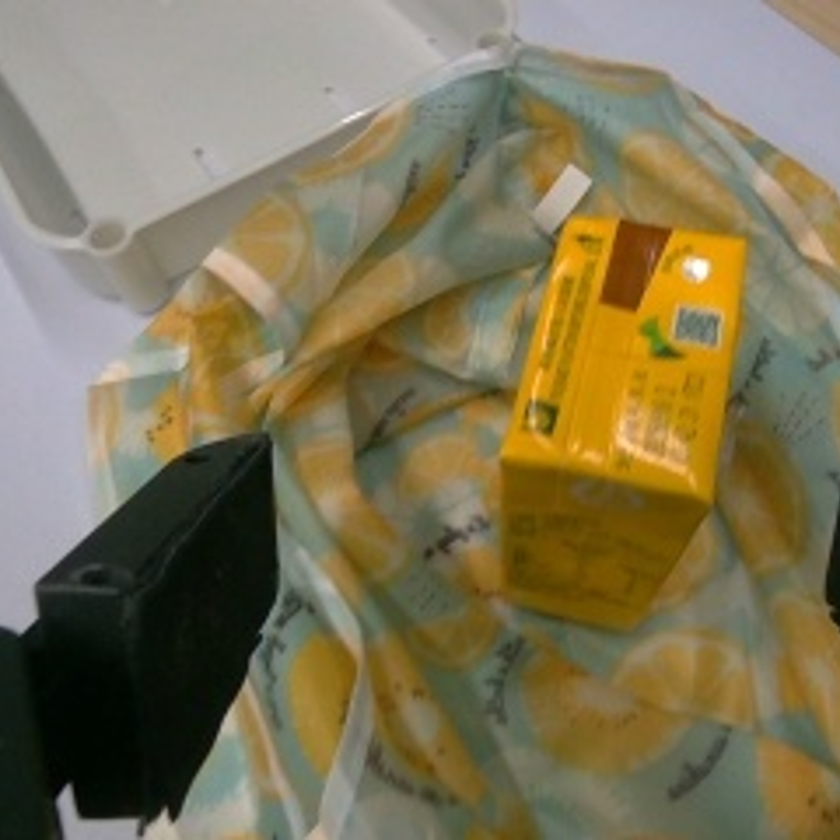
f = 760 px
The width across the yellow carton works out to 1.5 inches.
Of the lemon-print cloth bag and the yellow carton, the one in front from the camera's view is the yellow carton.
